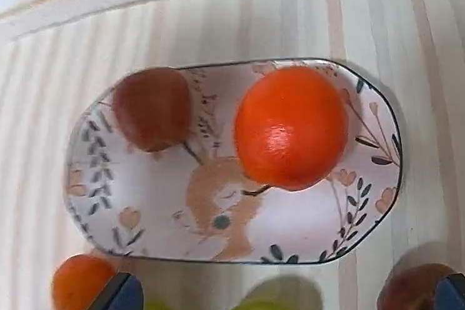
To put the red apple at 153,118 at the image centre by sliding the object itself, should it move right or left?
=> Right
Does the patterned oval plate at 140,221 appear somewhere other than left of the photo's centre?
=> No
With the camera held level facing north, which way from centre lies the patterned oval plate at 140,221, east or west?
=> West
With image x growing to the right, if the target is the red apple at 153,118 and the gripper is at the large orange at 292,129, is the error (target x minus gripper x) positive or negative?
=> Negative
